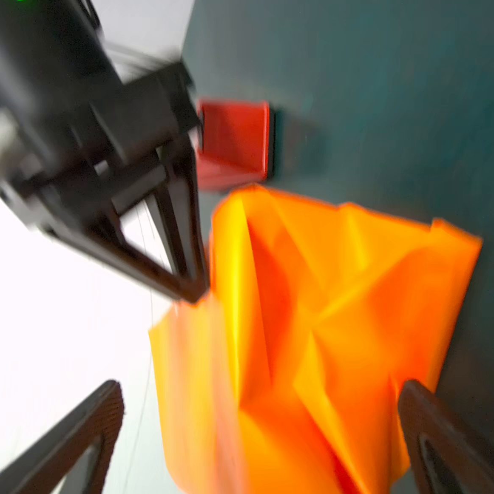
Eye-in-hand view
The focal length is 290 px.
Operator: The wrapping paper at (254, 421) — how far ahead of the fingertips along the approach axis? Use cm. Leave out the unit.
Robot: 0.6
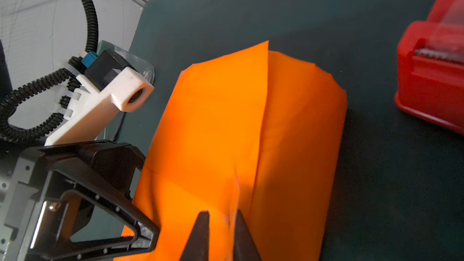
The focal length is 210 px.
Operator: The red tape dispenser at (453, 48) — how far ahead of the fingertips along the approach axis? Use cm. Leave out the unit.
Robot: 1.3
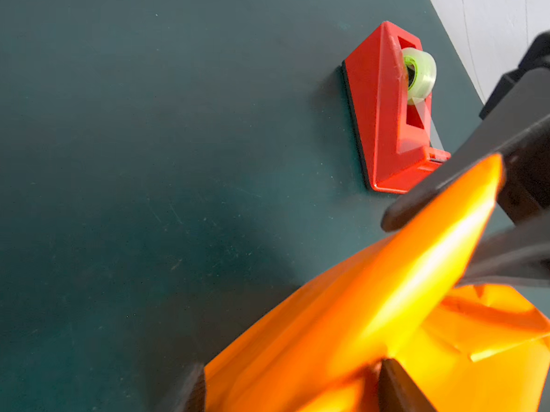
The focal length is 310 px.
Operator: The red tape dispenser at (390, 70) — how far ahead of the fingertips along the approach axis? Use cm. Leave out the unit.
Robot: 27.0
